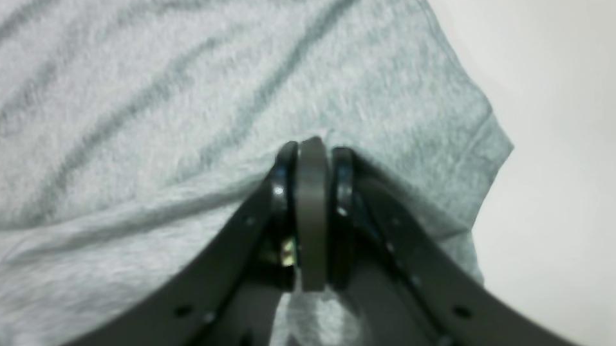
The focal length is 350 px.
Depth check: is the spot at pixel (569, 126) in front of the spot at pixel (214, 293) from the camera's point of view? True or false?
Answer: false
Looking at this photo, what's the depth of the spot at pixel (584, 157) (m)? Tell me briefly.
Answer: The spot at pixel (584, 157) sits about 0.159 m away.
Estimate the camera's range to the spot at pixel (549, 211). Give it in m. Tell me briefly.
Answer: That's 0.157 m.
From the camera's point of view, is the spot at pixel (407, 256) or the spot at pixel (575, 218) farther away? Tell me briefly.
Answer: I'd go with the spot at pixel (575, 218).
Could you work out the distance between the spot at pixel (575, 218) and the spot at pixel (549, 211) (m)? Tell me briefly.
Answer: 0.012 m
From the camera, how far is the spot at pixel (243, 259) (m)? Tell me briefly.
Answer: Estimated at 0.074 m.
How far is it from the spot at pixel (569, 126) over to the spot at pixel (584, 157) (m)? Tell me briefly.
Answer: Around 0.017 m, point to point.
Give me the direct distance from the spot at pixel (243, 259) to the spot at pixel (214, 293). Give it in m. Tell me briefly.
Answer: They're about 0.011 m apart.
